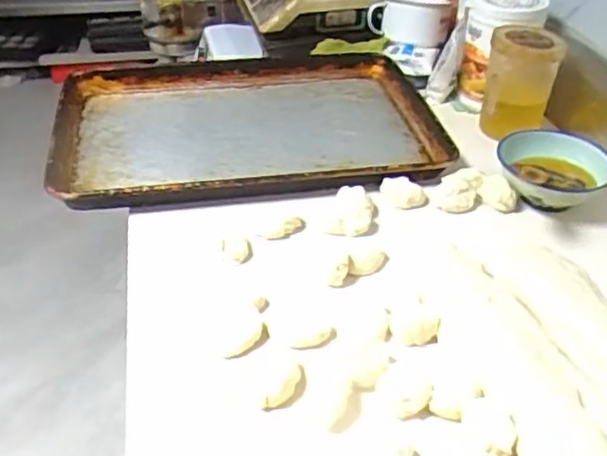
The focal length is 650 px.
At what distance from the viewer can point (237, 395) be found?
67.5 cm

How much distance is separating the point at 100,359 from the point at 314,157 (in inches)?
42.61

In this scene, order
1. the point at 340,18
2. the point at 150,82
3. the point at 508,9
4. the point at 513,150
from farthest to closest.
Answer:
1. the point at 340,18
2. the point at 150,82
3. the point at 508,9
4. the point at 513,150

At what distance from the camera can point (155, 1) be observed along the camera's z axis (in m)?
2.059

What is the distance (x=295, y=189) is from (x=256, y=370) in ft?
1.076

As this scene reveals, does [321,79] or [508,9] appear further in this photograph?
[321,79]

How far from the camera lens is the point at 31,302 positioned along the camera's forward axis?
6.894 ft

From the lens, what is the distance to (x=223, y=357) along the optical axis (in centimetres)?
71.2

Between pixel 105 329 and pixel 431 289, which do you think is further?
pixel 105 329

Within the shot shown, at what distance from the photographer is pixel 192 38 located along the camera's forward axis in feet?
6.597

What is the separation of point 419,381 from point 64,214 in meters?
1.979

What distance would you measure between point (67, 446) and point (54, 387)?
0.188 metres

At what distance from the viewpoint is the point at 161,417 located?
66.0cm

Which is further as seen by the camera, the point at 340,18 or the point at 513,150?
the point at 340,18

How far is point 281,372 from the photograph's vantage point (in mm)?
698

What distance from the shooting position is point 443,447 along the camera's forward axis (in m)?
0.623

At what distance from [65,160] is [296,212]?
40.0cm

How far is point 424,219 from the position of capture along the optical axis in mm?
915

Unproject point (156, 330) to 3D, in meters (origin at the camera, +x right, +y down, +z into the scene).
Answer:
(-0.168, 0.117, 0.742)

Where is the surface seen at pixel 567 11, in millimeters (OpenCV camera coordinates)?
(443, -364, 1090)

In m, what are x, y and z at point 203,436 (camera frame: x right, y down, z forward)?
(-0.099, 0.205, 0.639)

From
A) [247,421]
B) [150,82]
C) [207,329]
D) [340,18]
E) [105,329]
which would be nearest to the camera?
[247,421]

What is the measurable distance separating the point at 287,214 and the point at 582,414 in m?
0.464
